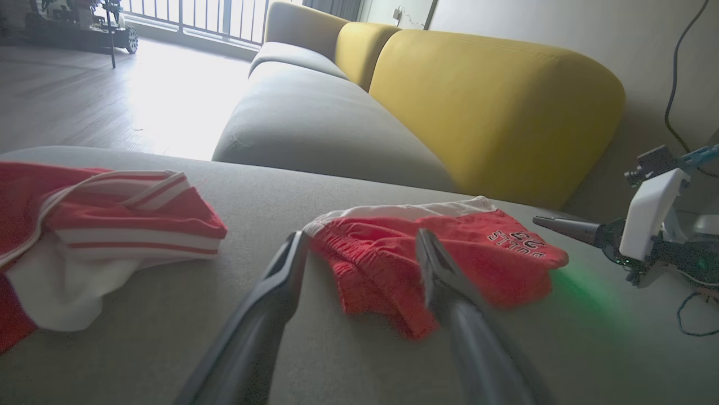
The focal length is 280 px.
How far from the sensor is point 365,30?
1.765 meters

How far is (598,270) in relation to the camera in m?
0.379

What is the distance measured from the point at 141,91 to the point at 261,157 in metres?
1.573

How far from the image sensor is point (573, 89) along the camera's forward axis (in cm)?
58.7

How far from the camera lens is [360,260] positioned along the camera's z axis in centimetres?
19.5

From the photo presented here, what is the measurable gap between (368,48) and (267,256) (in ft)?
5.560

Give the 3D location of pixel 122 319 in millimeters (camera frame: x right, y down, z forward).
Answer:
(-146, 72, 161)

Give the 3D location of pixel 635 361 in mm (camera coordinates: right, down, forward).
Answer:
(271, 155, 246)

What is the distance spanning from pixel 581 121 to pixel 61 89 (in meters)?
2.150

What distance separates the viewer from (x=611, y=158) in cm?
67.9

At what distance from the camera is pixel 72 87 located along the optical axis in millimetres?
1371

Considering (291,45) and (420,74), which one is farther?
(291,45)

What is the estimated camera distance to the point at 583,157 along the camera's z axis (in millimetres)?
658

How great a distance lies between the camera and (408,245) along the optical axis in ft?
0.690

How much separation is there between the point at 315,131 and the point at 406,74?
69.6cm

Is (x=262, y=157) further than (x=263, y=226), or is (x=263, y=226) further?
(x=262, y=157)

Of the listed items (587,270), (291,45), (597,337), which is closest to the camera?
(597,337)

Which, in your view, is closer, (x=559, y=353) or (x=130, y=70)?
(x=559, y=353)

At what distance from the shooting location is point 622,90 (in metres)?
0.604

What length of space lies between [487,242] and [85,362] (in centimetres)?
33.0

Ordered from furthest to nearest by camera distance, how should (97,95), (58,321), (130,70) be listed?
1. (130,70)
2. (97,95)
3. (58,321)

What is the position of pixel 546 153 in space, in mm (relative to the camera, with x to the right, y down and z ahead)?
(440, -115, 645)

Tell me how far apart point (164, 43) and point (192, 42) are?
0.312m
